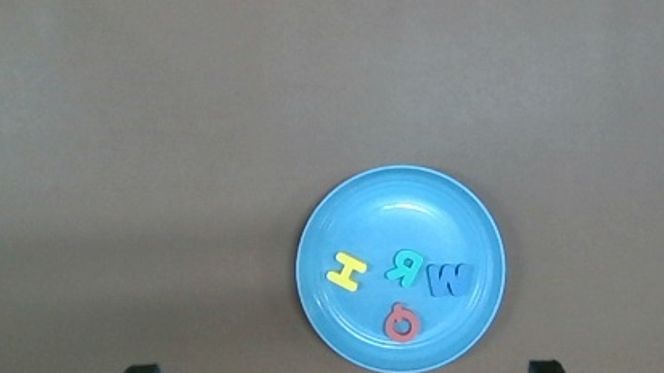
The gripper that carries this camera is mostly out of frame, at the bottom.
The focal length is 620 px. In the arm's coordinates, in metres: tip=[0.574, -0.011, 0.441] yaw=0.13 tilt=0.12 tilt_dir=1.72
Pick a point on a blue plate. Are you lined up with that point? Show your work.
Blue plate: at (401, 266)
Where the gripper would land: (373, 209)
Error right in the image: about 0.025 m
Error up in the image: about -0.055 m
Image right, in the arm's axes = (cos(yaw), sin(yaw)) = (cos(0.13), sin(0.13)) = (0.992, 0.130)
Image up, in the arm's axes = (-sin(yaw), cos(yaw)) = (-0.130, 0.992)
Move = error right * image right + error up * image up = 0.025 * (0.992, 0.130) + (-0.055) * (-0.130, 0.992) = (0.032, -0.051) m
Target = tip + move = (0.574, -0.011) + (0.032, -0.051) = (0.606, -0.062) m
Distance to move = sqrt(0.032^2 + (-0.051)^2) = 0.060 m
Lined up (within 0.02 m)? 0.060 >= 0.02, so no
